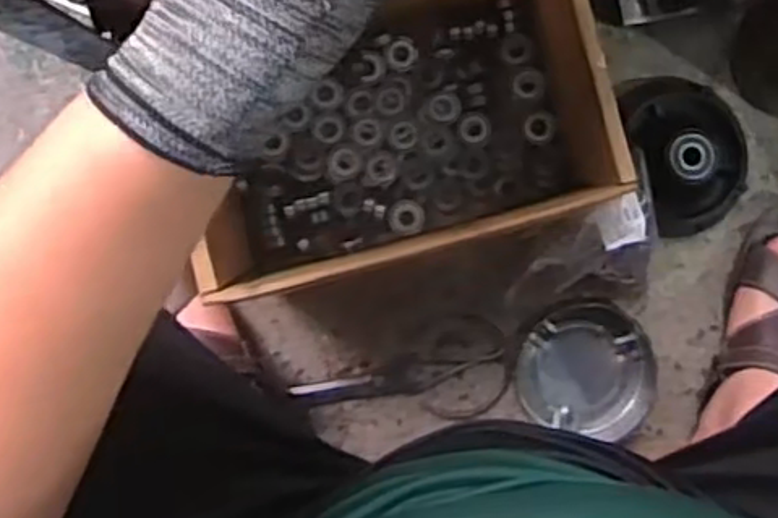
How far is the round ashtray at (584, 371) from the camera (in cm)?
83.6
